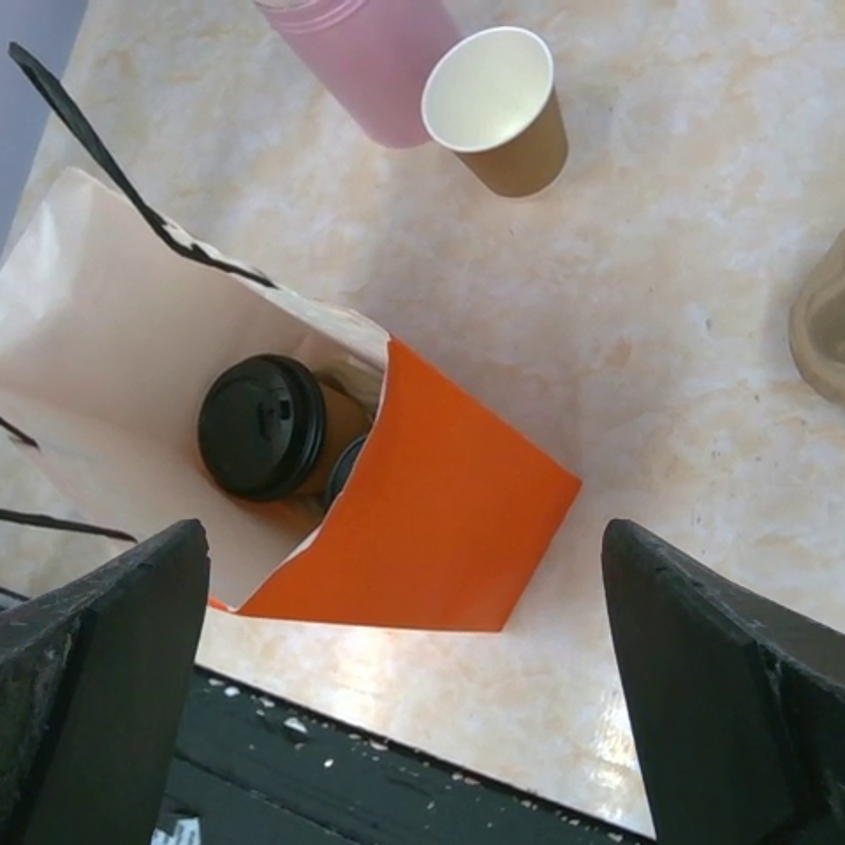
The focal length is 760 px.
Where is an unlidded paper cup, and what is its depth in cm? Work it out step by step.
Pixel: (493, 122)
Edge pixels: (426, 126), (556, 104)
Size in the image = √((556 - 426)² + (126 - 104)²) = 132 px
Physical size ≈ 8.4 cm
Distance from the camera = focal length × physical size / size in the image = 760 × 8.4 / 132 = 48.4 cm
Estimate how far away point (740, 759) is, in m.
0.09
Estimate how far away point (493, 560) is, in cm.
41.6
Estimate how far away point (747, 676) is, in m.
0.09
